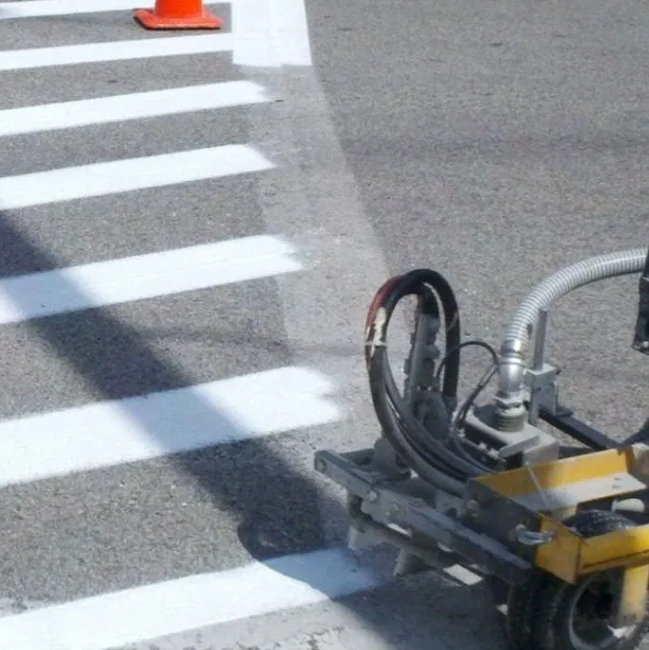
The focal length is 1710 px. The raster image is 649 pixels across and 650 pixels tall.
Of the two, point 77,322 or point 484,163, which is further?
point 484,163

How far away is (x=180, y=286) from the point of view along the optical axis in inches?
230

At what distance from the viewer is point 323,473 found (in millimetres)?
4130

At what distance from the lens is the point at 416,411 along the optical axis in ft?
13.7

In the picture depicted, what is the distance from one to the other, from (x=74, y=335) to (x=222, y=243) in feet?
3.14

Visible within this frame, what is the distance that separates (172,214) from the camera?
21.4 feet

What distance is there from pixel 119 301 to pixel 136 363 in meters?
0.49

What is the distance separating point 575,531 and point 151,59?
5585mm

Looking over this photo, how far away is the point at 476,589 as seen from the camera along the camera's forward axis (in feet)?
13.5

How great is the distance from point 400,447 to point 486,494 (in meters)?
0.35

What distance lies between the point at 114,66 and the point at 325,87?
1115 millimetres

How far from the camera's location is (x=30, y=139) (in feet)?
24.1

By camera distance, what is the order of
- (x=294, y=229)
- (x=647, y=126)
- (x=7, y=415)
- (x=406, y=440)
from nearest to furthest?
(x=406, y=440) < (x=7, y=415) < (x=294, y=229) < (x=647, y=126)

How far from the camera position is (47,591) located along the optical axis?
401 centimetres

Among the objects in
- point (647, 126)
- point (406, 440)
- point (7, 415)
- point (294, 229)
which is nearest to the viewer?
point (406, 440)

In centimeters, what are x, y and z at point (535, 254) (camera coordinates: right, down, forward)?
(77, -26, 621)

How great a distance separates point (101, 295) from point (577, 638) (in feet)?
8.41

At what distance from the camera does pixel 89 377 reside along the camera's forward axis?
17.0 feet

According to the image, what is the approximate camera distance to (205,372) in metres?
5.24

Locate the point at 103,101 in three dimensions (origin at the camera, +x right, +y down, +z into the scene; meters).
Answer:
(-1.02, -1.04, 7.91)

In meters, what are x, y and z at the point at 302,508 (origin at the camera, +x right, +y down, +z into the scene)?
(-0.06, 0.48, 4.46)

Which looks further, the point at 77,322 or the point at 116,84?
the point at 116,84

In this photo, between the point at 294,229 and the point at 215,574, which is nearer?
the point at 215,574
